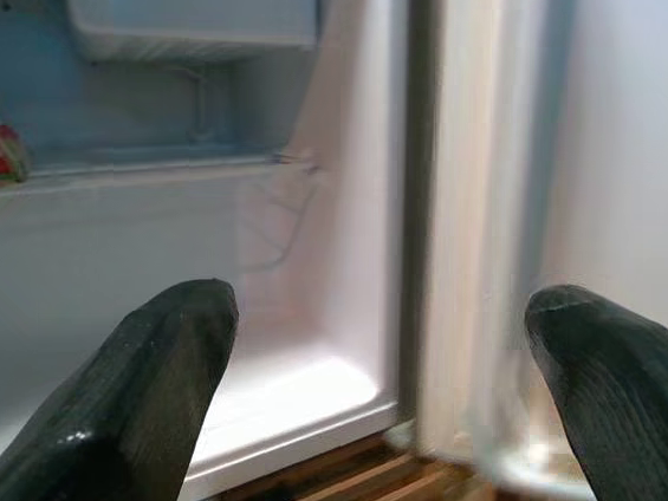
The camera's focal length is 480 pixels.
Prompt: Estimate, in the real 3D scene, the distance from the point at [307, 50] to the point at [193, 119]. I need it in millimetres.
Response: 223 mm

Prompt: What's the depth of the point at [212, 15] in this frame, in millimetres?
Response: 356 mm

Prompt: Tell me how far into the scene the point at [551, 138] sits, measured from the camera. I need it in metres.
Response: 0.274 m

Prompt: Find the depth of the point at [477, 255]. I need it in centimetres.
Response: 29.3 cm

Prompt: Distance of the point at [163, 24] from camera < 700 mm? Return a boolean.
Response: True

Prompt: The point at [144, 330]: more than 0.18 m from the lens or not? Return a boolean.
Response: False

